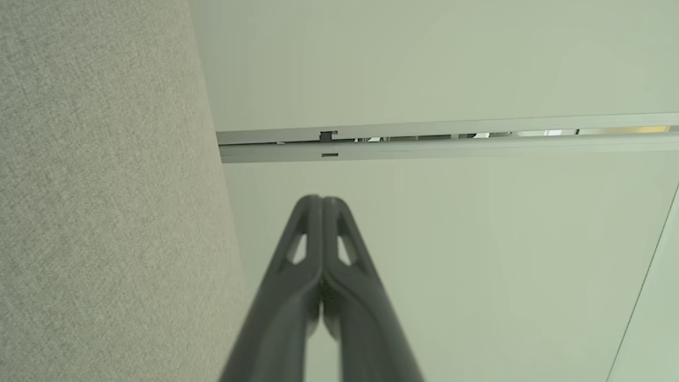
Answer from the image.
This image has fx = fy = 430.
Q: Estimate depth: point (646, 232). No need to be exact.
A: roughly 92 cm
Q: What depth would a depth sensor at the camera report for point (220, 273)? No need to be exact.
A: roughly 46 cm
Q: Range to point (672, 267)? No need to be exact.
A: roughly 95 cm
Q: I'd like the distance from the camera to point (403, 97). No need to be exact.
A: roughly 83 cm
Q: what depth is point (571, 266) at
No need to be exact.
A: roughly 96 cm
